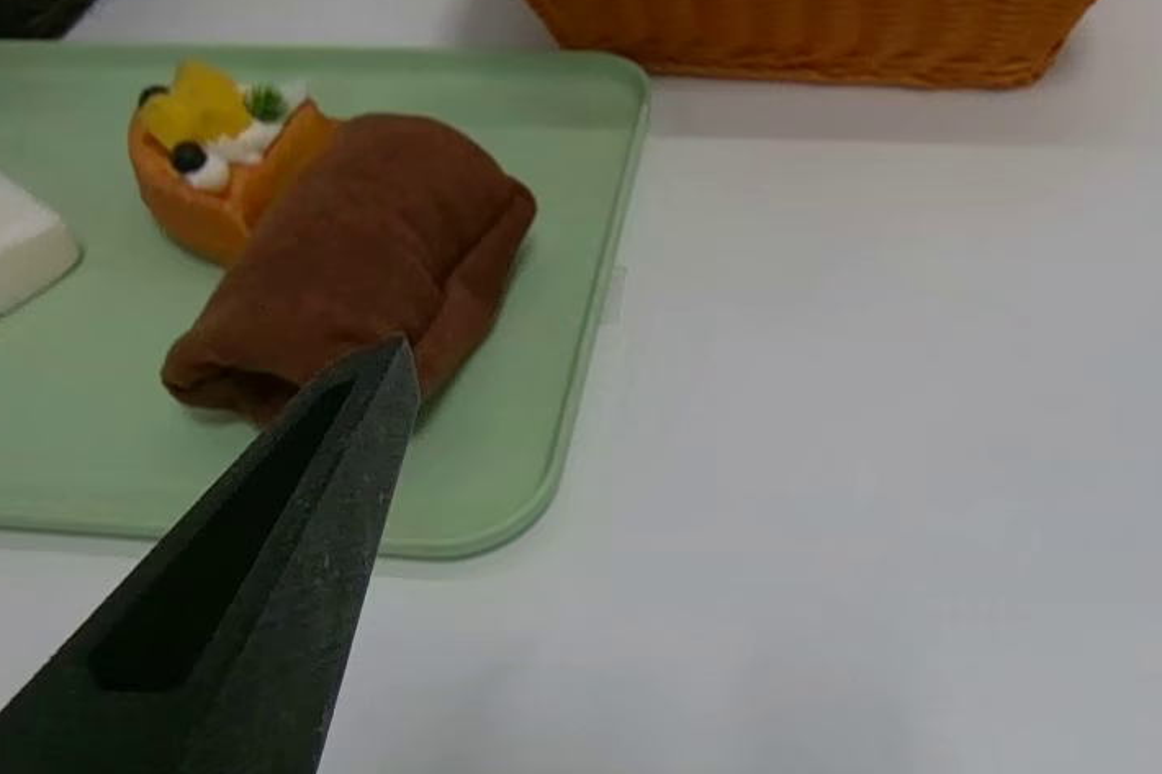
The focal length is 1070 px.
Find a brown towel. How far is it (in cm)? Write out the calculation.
Pixel: (385, 241)
Opposite edges: (261, 224), (459, 364)
Size in pixels = √((459 - 261)² + (364 - 224)²) = 242 px
Physical size ≈ 7.4 cm
Depth = focal length · physical size / size in pixels = 1070 · 7.4 / 242 = 32.7 cm
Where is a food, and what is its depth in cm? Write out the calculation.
Pixel: (226, 139)
Opposite edges: (155, 218), (260, 86)
Size in pixels = √((260 - 155)² + (218 - 86)²) = 169 px
Physical size ≈ 6.3 cm
Depth = focal length · physical size / size in pixels = 1070 · 6.3 / 169 = 39.9 cm
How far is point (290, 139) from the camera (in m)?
0.41
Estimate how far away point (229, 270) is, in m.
0.33
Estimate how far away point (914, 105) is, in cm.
46.6
